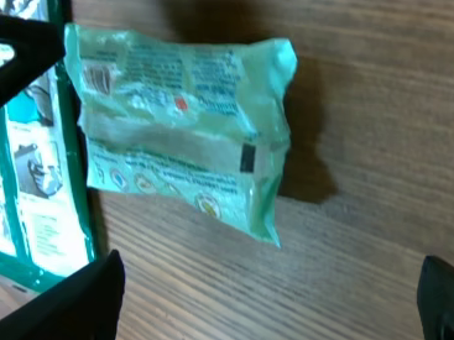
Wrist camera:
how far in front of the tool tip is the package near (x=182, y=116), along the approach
7.2 cm more.

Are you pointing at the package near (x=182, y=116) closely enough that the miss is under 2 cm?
no

